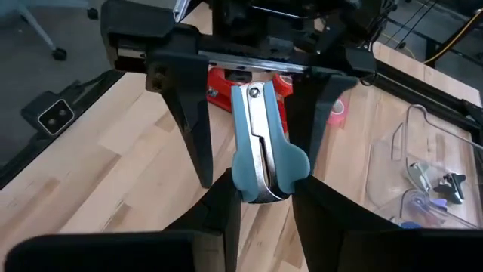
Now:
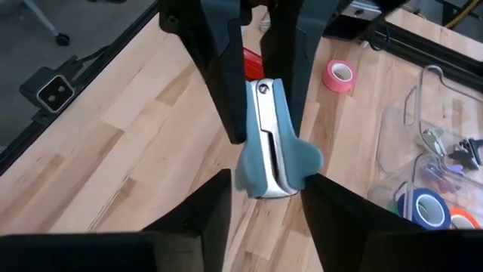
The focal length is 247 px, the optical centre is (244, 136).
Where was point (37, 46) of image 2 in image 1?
[33, 59]
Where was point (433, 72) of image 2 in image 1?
[418, 109]
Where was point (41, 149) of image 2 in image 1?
[36, 171]
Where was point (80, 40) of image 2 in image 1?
[78, 58]
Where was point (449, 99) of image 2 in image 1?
[433, 134]
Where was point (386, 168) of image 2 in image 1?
[375, 201]
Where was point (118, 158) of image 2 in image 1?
[114, 183]
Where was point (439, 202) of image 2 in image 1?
hidden
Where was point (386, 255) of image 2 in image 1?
on the gripper
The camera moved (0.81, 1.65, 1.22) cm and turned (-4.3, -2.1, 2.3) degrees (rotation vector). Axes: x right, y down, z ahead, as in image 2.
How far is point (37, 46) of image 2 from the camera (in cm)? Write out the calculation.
In image 1: (33, 59)
Lens distortion: small
With the camera's turn undone = (33, 59) rotated by (4.3, 2.1, -2.3) degrees = (40, 49)
Disparity in x = 40 - 37 = 3 px, too small to triangulate
Depth by eye ≈ 135.5 cm
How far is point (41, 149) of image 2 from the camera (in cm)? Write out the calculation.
In image 1: (36, 171)
Lens distortion: small
With the camera's turn undone = (36, 171) rotated by (4.3, 2.1, -2.3) degrees = (54, 159)
Disparity in x = 54 - 41 = 13 px
Pixels from centre = 54 - 244 = -190 px
Depth = (focal length · move right - pixels from centre · move ahead) / disparity = (247 · 0.81 - (-190) · 1.22) / 13 = (200.07 - (-231.8)) / 13 = 431.87 / 13 = 33.2 cm
